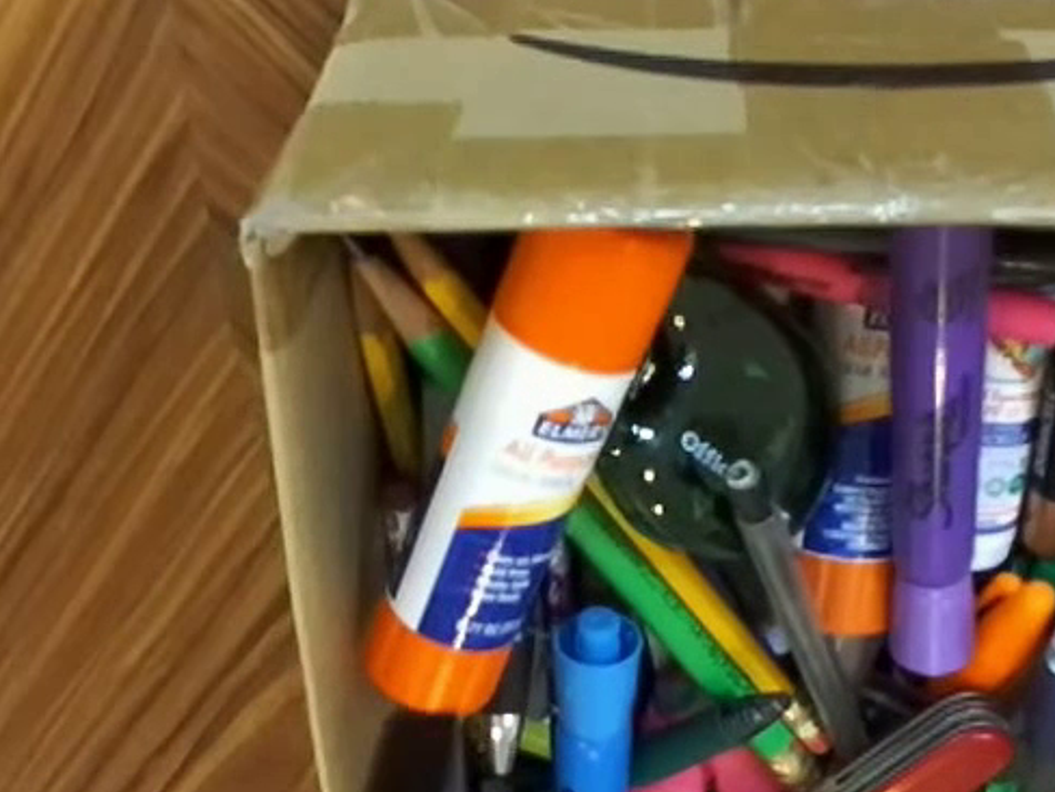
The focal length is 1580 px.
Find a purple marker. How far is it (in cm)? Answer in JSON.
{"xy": [922, 379], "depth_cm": 28.7}
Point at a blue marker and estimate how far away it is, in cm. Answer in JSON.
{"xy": [595, 643], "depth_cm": 32.4}
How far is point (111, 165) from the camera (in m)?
0.34
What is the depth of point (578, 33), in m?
0.28
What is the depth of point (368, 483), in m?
0.31
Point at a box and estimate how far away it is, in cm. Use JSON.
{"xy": [528, 102], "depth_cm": 25.8}
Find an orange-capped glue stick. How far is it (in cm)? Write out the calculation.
Position in the image: (586, 286)
Endpoints: (453, 428), (581, 485)
Size in pixels = √((581 - 453)² + (485 - 428)²) = 140 px
Actual size ≈ 2.4 cm
Distance from the camera = focal length · actual size / size in pixels = 1580 · 2.4 / 140 = 27.1 cm
